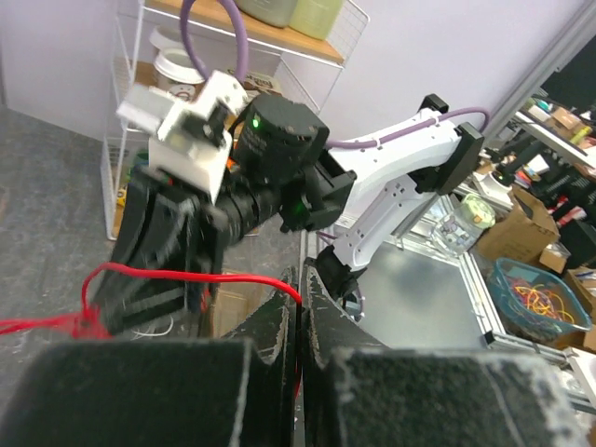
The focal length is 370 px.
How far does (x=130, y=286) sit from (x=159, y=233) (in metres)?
0.040

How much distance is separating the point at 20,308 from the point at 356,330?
0.612m

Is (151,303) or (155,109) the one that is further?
(151,303)

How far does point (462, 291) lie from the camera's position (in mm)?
1001

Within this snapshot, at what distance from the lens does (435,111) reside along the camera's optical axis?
0.467 meters

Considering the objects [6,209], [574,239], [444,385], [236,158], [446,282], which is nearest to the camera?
[444,385]

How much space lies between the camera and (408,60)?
2.425 ft

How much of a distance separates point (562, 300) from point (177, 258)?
62.87 inches

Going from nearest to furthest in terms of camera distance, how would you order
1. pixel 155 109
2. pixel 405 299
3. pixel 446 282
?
pixel 155 109 → pixel 405 299 → pixel 446 282

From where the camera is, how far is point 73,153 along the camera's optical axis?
2.482 ft

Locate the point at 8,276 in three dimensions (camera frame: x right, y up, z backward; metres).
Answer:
(-0.443, -0.078, -0.542)

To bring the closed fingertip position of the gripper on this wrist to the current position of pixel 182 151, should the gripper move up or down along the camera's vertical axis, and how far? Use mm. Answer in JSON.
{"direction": "up", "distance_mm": 64}

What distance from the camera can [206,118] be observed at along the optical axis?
0.694 feet

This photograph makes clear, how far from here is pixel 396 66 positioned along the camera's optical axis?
0.748 m

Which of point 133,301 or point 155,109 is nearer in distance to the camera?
point 155,109

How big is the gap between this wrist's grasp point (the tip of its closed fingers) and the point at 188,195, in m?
0.119

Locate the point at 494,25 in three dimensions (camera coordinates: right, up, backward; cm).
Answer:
(36.7, 38.3, -69.6)

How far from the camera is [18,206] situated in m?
0.624

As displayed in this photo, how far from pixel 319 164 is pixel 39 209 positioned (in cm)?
55.0

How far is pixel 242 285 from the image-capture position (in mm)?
668

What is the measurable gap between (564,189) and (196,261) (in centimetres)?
427.3

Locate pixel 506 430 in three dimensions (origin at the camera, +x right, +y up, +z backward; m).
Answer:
(0.016, -0.017, -0.029)

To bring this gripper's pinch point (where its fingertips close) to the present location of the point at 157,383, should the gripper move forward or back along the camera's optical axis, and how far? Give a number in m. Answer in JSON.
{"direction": "back", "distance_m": 0.118}

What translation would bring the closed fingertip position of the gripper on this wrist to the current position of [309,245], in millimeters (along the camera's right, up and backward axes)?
(16, -31, -723)

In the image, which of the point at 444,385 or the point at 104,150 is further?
the point at 104,150

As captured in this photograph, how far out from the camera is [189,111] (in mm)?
204

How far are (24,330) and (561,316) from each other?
63.12 inches
